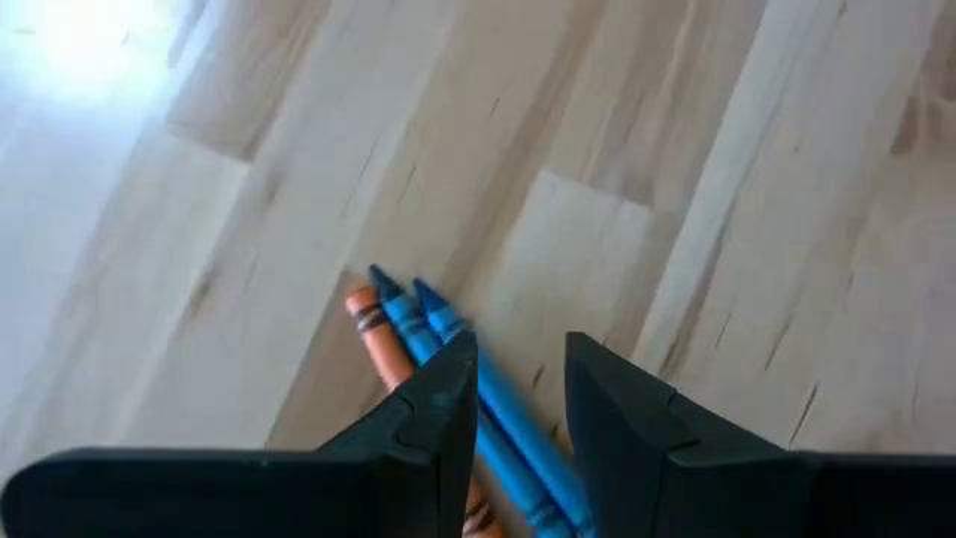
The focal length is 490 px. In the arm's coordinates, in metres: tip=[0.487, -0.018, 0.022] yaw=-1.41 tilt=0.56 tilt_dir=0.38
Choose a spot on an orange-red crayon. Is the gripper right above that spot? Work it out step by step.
Orange-red crayon: pixel (386, 351)
Going straight down, the gripper lands at: (531, 360)
Error right in the picture ~ -0.040 m
Error up in the picture ~ 0.002 m
Picture right, in the arm's axes = (cos(yaw), sin(yaw)) = (cos(-1.41), sin(-1.41)) = (0.160, -0.987)
Picture up, in the arm's axes = (-sin(yaw), cos(yaw)) = (0.987, 0.160)
Move = error right * picture right + error up * picture up = -0.040 * (0.160, -0.987) + 0.002 * (0.987, 0.160) = (-0.004, 0.040) m
Target = tip + move = (0.487, -0.018) + (-0.004, 0.040) = (0.483, 0.022) m
Length of the move = sqrt((-0.004)**2 + 0.040**2) = 0.040 m
Lined up (within 0.02 m)? 0.040 >= 0.02, so no
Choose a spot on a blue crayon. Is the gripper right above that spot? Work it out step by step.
Blue crayon: pixel (532, 443)
Going straight down, the gripper lands at: (531, 360)
Error right in the picture ~ 0.001 m
Error up in the picture ~ -0.021 m
Picture right, in the arm's axes = (cos(yaw), sin(yaw)) = (cos(-1.41), sin(-1.41)) = (0.160, -0.987)
Picture up, in the arm's axes = (-sin(yaw), cos(yaw)) = (0.987, 0.160)
Move = error right * picture right + error up * picture up = 0.001 * (0.160, -0.987) + (-0.021) * (0.987, 0.160) = (-0.021, -0.004) m
Target = tip + move = (0.487, -0.018) + (-0.021, -0.004) = (0.466, -0.022) m
Length of the move = sqrt((-0.021)**2 + (-0.004)**2) = 0.021 m
Lined up (within 0.02 m)? 0.021 >= 0.02, so no
